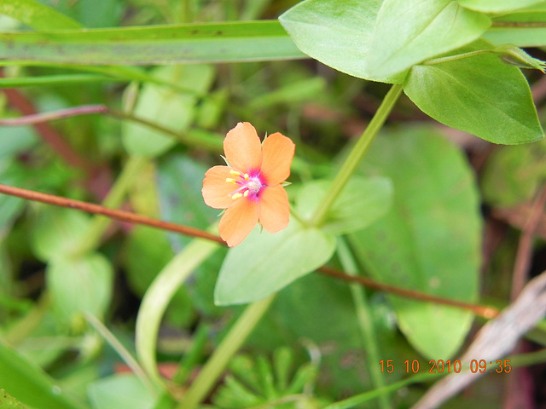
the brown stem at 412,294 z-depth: 86 millimetres
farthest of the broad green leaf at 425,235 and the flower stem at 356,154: the broad green leaf
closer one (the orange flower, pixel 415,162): the orange flower
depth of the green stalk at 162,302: 83 millimetres
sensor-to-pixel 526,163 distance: 96 millimetres
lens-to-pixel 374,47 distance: 59 millimetres
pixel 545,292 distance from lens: 80 millimetres
